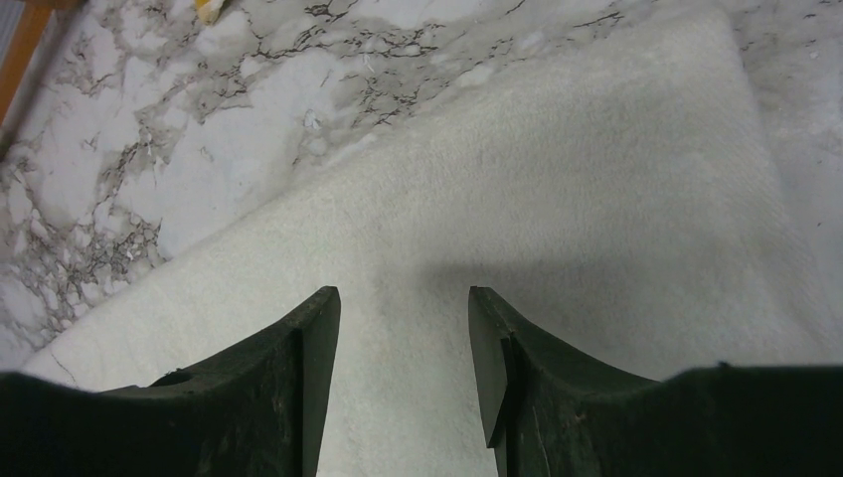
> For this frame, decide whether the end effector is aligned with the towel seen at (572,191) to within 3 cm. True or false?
false
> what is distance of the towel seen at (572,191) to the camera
approximately 14 cm
